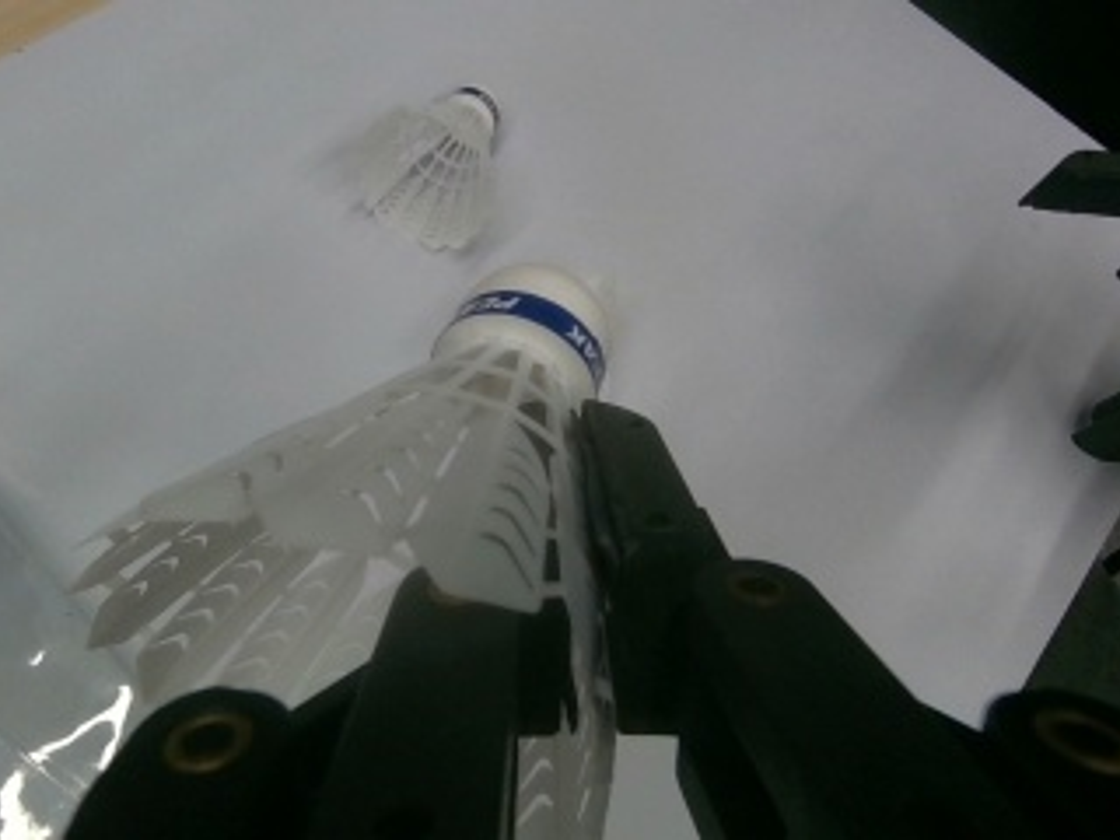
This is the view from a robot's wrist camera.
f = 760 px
Find the distance between the white shuttlecock at (425, 148) and the camera.
34.6 centimeters

Let's figure out how wide the white shuttlecock at (425, 148) is.
5.9 centimeters

